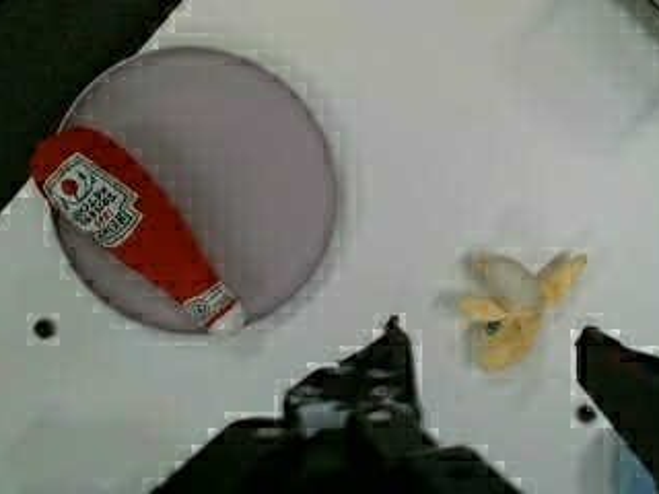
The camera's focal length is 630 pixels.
The range from the camera to the red ketchup bottle at (139, 227) is 0.508m.
The 3D distance between the white counter at (443, 124) and the banana at (515, 309) comes to 0.177m.
The grey plate at (237, 145) and the spot at pixel (248, 206) are 0.055m apart.
The camera's distance to the grey plate at (237, 145) comes out to 0.560m.
